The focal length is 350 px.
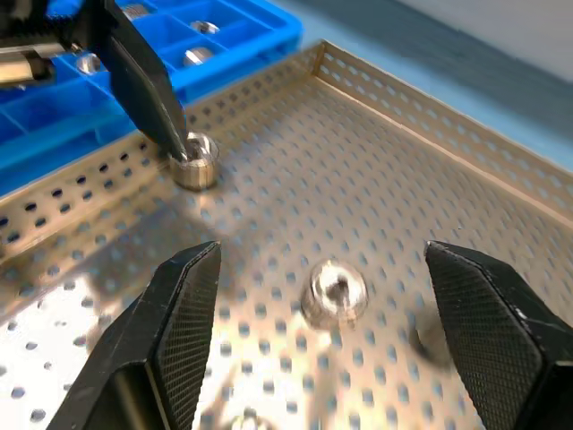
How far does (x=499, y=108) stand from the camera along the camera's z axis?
403mm

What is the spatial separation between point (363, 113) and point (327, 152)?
82 mm

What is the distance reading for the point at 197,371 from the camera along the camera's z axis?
0.263ft

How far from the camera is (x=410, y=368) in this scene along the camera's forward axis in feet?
0.676

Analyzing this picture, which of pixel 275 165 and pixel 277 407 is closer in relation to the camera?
pixel 277 407

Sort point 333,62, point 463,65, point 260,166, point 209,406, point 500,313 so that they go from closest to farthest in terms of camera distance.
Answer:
point 500,313, point 209,406, point 260,166, point 333,62, point 463,65

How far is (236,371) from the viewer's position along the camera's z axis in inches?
7.46

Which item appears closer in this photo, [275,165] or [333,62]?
[275,165]

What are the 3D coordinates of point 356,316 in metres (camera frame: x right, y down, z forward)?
(0.046, 0.064, 0.220)

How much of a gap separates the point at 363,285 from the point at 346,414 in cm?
6.9

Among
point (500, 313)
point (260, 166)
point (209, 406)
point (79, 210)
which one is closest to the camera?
point (500, 313)

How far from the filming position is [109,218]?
0.231 m

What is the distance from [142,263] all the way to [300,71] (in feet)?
0.823

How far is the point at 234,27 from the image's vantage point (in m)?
0.361

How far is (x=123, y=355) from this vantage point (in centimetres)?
6.0

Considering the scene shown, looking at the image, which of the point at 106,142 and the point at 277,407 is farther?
the point at 106,142

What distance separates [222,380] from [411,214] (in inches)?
7.39

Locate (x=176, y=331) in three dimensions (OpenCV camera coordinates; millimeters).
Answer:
(-20, 23, 68)

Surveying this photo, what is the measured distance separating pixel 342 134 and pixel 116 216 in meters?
0.207

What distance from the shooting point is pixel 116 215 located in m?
0.233

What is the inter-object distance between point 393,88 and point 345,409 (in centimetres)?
29.2

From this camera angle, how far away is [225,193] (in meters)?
0.261

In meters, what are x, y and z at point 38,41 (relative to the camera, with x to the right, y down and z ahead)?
(-0.099, -0.070, 0.142)
